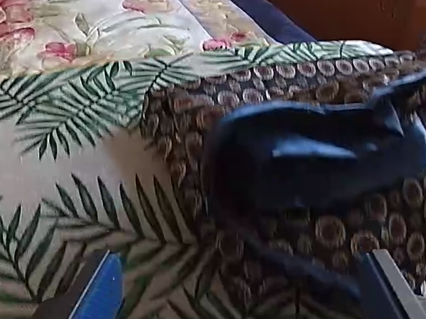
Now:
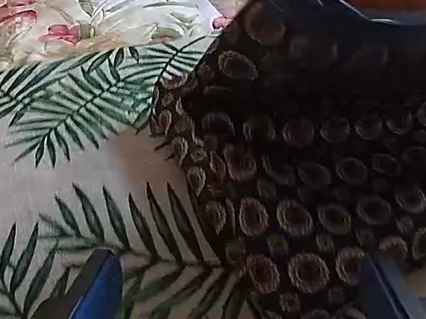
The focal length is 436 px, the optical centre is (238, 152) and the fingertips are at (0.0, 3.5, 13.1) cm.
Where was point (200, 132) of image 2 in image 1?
[183, 133]
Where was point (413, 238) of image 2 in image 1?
[383, 230]
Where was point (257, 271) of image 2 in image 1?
[225, 246]
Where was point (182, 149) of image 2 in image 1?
[166, 147]
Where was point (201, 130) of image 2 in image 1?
[184, 131]
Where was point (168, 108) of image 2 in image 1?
[156, 113]
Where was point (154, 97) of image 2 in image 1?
[144, 104]
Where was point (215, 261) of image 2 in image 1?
[192, 240]
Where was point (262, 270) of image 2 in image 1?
[229, 245]
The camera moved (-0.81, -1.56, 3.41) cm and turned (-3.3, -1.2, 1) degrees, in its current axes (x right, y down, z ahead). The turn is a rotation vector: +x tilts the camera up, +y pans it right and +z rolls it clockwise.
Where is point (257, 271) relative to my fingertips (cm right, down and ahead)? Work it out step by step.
Same point in image 1: (225, 246)
Lens distortion: small
Corrected for the turn = (225, 246) rotated by (3.3, 1.2, -1) degrees = (236, 220)
Parallax in y = 220 - 271 = -51 px
Pixels from centre = 220 - 152 = 68 px
Depth = (focal length × move down - pixels from centre × move ahead) / parallax = (436 × (-1.56) - 68 × 3.41) / (-51) = (-680.16 - 231.88) / (-51) = -912.04 / (-51) = 17.9 cm
Right of the camera ≈ 0.8 cm
Down from the camera ≈ 5.1 cm
Offset = (right, down, depth) - fingertips = (0.8, 5.1, 17.9) - (0.0, 3.5, 13.1) = (0.8, 1.6, 4.8) cm
Between the fingers? no
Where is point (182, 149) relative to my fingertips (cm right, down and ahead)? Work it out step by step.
Same point in image 1: (166, 147)
Lens distortion: small
Corrected for the turn = (166, 147) rotated by (3.3, 1.2, -1) degrees = (175, 123)
Parallax in y = 123 - 149 = -26 px
Pixels from centre = 123 - 152 = -29 px
Depth = (focal length × move down - pixels from centre × move ahead) / parallax = (436 × (-1.56) - (-29) × 3.41) / (-26) = (-680.16 - (-98.89)) / (-26) = -581.27 / (-26) = 22.4 cm
Right of the camera = (x - centre x) × depth / focal length = (182 - 238) × 22.4 / 436 = -2.9 cm
Down from the camera = (y - centre y) × depth / focal length = (149 - 152) × 22.4 / 436 = -0.2 cm
Offset = (right, down, depth) - fingertips = (-2.9, -0.2, 22.4) - (0.0, 3.5, 13.1) = (-2.9, -3.7, 9.3) cm
Between the fingers? no
